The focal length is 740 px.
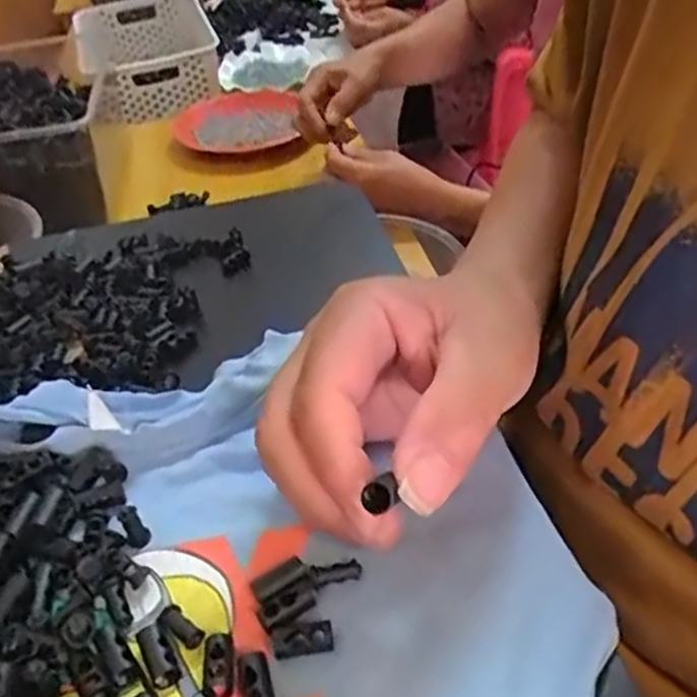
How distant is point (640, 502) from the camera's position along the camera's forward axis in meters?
0.231

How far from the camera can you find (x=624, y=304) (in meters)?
0.239

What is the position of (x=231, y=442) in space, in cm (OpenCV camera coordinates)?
(-4.7, 3.7, 29.3)

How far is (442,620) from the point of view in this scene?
8.96 inches

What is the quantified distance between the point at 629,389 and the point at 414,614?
9.9 centimetres

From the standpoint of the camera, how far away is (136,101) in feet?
3.718

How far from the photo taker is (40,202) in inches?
30.34

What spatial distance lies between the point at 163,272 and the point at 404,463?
8.99 inches

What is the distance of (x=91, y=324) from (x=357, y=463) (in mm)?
204

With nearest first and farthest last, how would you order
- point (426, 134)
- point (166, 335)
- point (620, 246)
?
point (620, 246) < point (166, 335) < point (426, 134)

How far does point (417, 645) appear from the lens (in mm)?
221

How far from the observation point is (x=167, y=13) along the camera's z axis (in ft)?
4.447

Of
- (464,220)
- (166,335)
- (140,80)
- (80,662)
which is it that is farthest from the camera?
(140,80)

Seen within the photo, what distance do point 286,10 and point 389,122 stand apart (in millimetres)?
480

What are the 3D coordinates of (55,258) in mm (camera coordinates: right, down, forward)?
(-160, -49, 401)

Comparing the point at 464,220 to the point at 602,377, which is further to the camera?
the point at 464,220

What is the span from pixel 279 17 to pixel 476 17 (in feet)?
2.085

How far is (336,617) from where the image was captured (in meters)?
0.230

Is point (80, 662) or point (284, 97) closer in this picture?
point (80, 662)

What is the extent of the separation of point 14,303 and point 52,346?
0.043m

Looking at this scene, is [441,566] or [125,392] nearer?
[441,566]

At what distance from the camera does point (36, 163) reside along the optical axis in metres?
0.751

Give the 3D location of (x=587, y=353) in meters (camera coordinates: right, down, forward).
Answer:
(0.082, 0.002, 0.251)
